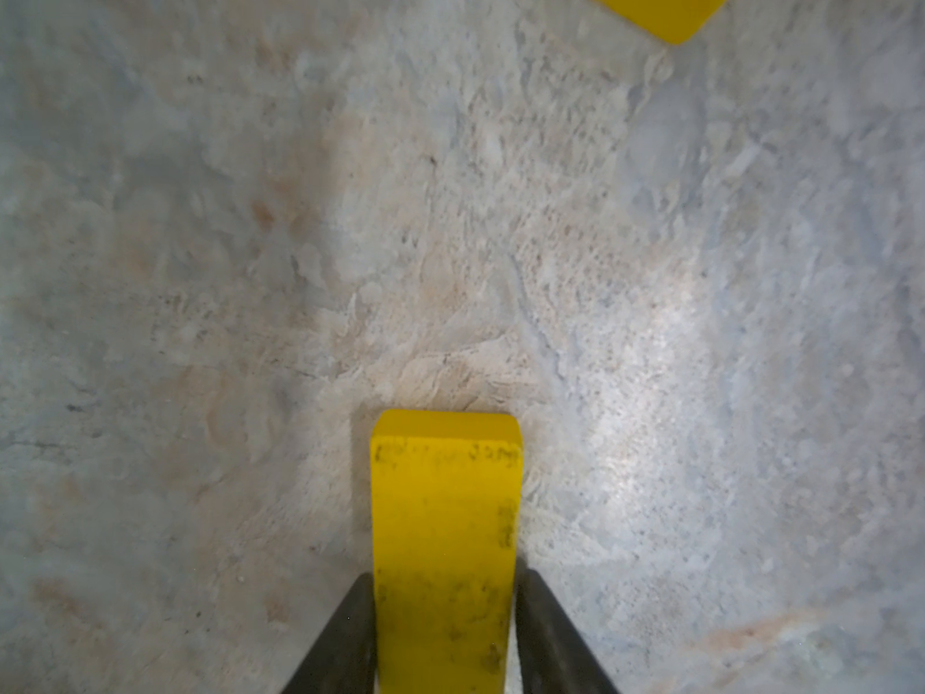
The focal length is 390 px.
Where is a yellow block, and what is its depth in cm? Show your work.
Pixel: (446, 458)
Endpoints: (373, 552), (515, 552)
Size in pixels = 515 - 373 = 142 px
True size ≈ 2.9 cm
Depth = focal length * true size / size in pixels = 390 * 2.9 / 142 = 8.0 cm
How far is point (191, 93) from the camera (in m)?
0.072
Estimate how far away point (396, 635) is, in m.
0.084
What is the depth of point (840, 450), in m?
0.084
